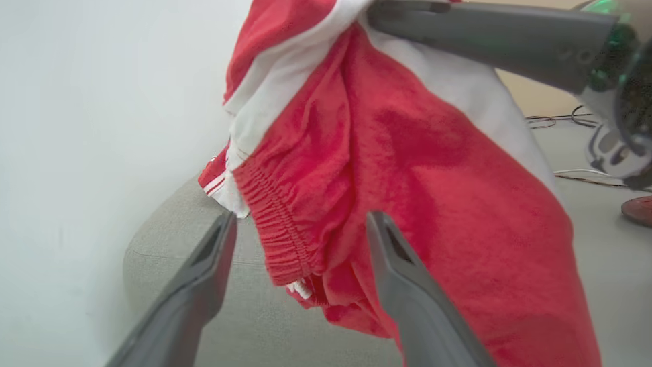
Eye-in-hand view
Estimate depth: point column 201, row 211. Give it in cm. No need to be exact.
47
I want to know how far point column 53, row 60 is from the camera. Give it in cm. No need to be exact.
47
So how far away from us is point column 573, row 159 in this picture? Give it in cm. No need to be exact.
110
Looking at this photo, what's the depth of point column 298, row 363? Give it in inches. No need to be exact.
16
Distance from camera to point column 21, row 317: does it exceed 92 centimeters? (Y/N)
N
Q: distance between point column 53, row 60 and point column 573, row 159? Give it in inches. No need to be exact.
53
